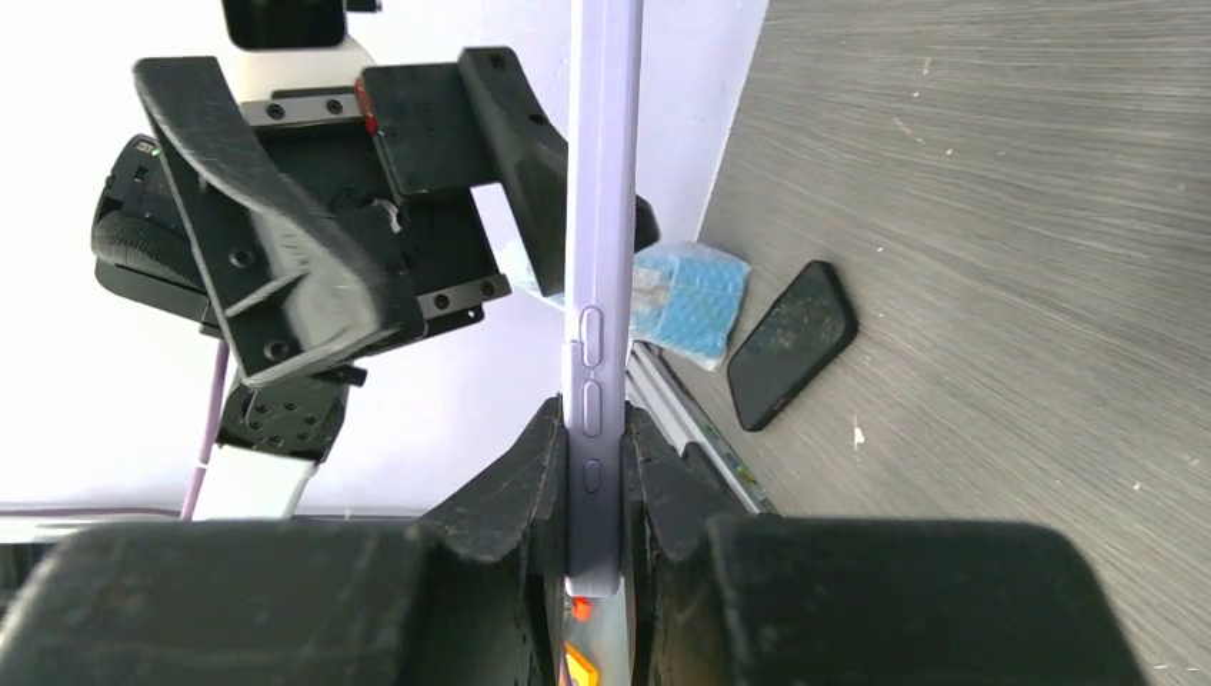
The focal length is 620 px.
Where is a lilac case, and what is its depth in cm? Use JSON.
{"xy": [611, 153], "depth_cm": 10.8}
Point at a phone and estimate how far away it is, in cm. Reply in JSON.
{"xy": [804, 332], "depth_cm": 46.8}
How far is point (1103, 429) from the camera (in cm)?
27.7
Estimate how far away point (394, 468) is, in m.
0.80
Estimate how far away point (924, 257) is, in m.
0.38
